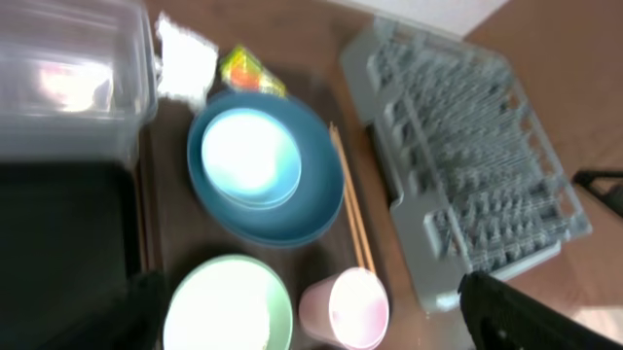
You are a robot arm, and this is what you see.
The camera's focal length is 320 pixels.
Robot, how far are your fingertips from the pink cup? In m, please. 0.263 metres
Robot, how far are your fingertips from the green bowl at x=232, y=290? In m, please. 0.260 metres
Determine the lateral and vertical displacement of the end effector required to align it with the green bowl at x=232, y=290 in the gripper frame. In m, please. left by 0.085 metres; down by 0.178 metres
